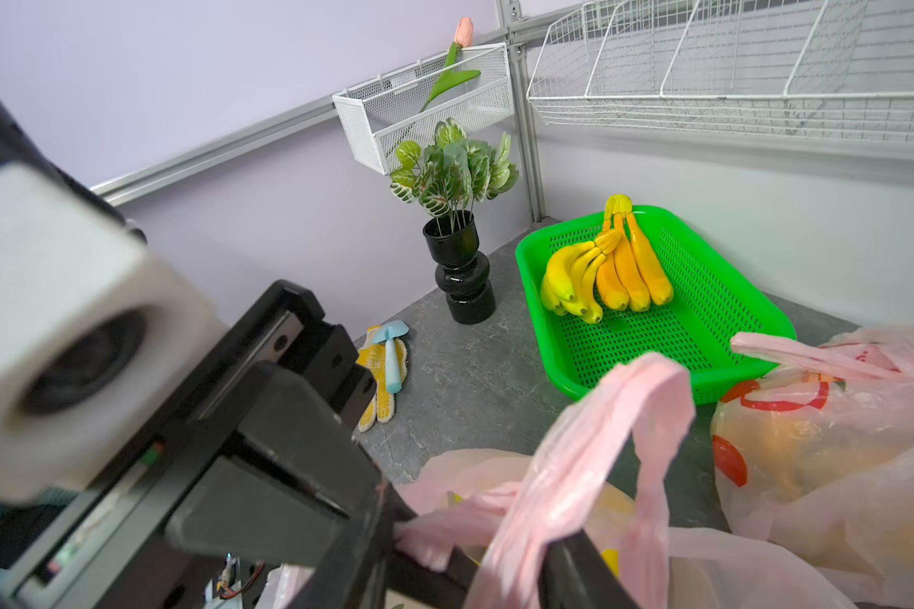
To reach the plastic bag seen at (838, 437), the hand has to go right.
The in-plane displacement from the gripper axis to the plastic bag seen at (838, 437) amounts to 30cm to the right and 13cm down.
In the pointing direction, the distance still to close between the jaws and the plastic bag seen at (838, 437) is 15cm.
